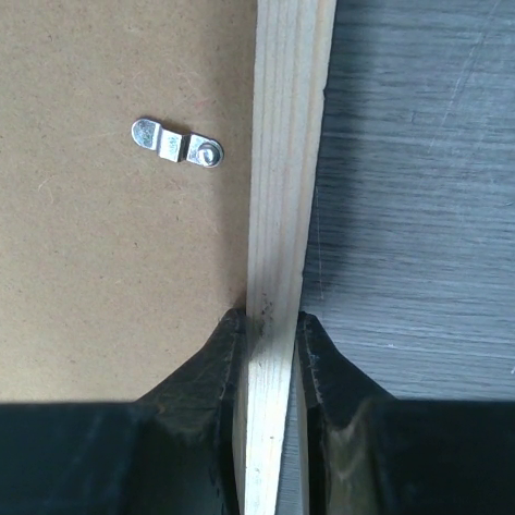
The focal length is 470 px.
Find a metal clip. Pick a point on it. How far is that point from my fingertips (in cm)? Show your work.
Where the fingertips would meet: pixel (274, 324), depth ≈ 14.9 cm
Metal clip: pixel (152, 136), depth ≈ 12.1 cm
Ahead = object depth - fingertip depth = 12.1 - 14.9 = -2.8 cm
Right of the fingertips ≈ -3.1 cm
Down from the fingertips ≈ -5.2 cm
Straight-line distance = √(ahead² + right² + down²) = √((-2.8)² + (-3.1)² + (-5.2)²) = 6.7 cm
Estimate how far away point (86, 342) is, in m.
0.17
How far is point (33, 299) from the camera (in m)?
0.16
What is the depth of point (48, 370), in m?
0.18
